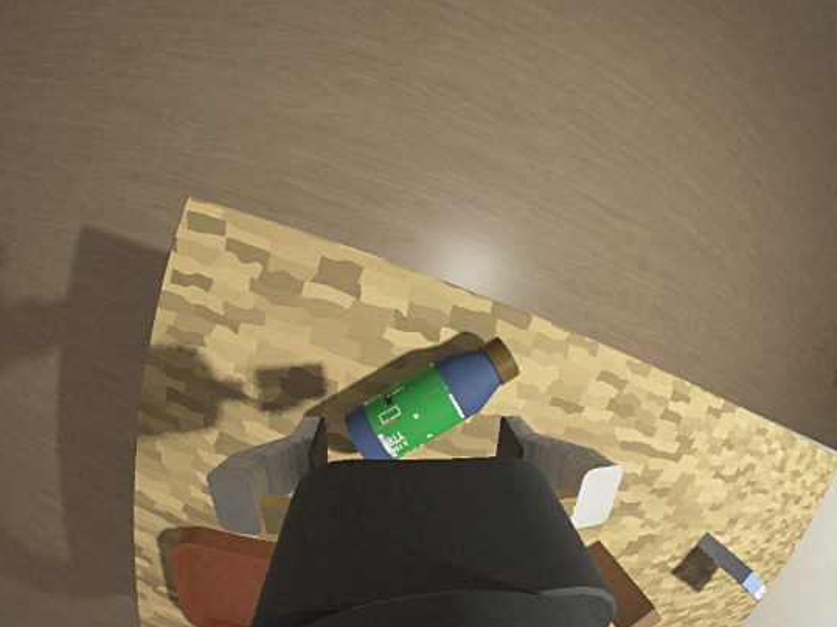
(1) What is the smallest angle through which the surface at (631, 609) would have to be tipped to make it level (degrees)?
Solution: 90
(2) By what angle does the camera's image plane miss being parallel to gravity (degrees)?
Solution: 79
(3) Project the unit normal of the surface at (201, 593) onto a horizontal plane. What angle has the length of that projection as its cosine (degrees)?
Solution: 90
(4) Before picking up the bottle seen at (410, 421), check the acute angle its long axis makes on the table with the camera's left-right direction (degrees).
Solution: 30
